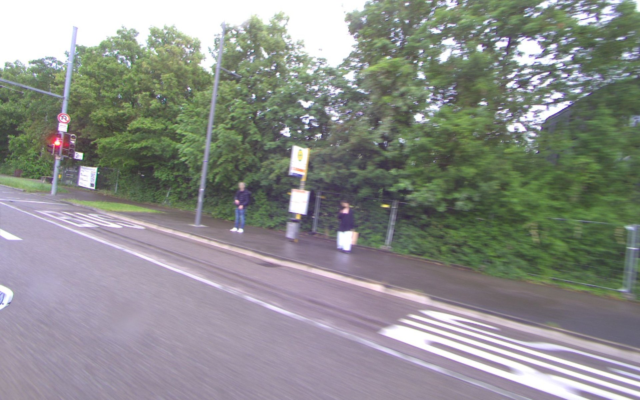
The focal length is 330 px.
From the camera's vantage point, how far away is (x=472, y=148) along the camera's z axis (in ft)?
33.7

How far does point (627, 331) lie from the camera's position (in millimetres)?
5835

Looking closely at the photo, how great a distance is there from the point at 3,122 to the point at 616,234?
186 ft

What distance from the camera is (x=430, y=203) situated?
449 inches

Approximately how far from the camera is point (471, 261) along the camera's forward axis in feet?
35.9

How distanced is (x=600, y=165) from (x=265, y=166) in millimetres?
12357

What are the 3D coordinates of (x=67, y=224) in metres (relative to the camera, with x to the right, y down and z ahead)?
(-7.92, 0.47, 10.25)

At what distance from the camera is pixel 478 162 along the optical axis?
10879 millimetres

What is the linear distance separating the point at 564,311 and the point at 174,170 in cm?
2432

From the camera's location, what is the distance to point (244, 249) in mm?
9665

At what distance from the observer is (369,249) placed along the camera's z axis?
12.9m

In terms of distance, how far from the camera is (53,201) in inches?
681

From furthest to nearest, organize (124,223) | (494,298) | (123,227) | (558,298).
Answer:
(124,223) > (123,227) > (558,298) > (494,298)

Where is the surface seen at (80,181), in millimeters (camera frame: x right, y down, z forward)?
(-21108, -2314, 28811)

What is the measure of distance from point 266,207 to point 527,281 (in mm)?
11100

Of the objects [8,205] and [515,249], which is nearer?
[515,249]

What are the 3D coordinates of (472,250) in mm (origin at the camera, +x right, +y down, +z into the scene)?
(5130, 1369, 11157)

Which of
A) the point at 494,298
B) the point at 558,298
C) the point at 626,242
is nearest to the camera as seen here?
the point at 494,298

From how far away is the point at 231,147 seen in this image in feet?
51.1

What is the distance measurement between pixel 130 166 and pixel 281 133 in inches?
427

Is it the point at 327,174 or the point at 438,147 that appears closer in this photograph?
the point at 438,147

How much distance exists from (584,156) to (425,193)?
187 inches

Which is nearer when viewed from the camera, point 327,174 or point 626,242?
point 626,242
